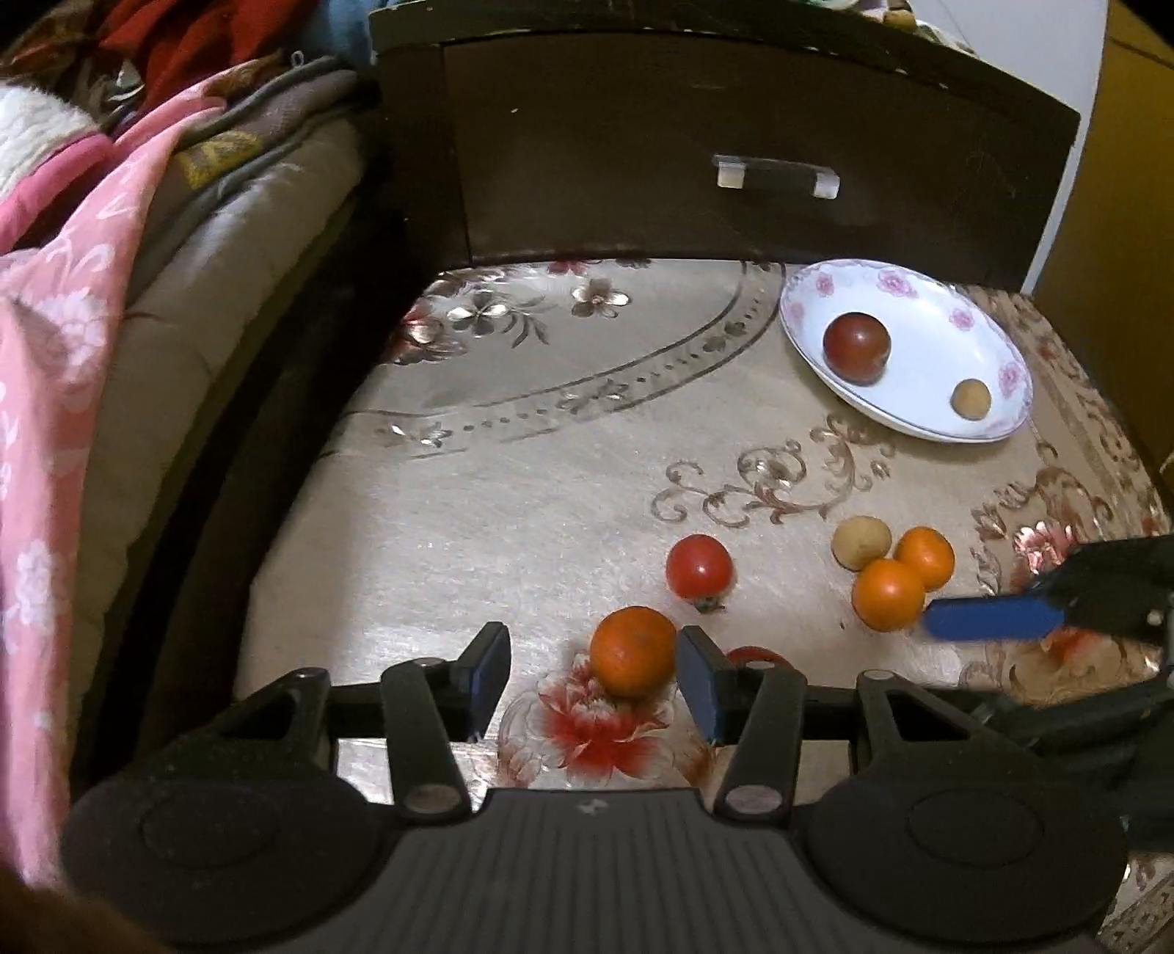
Question: How do the white plate and the lone orange compare, which is closer to the camera?
Answer: The lone orange is in front.

Question: I'm wondering whether the bright red tomato at <699, 564> is less wide than 2.2 inches.
Answer: yes

Question: Which one's further back, the dark red tomato at <855, 345> or the bright red tomato at <699, 564>?
Answer: The dark red tomato sits farther back.

Question: In this image, which is closer: the shiny flowered cloth or the dark wooden drawer?
Answer: Should be the shiny flowered cloth.

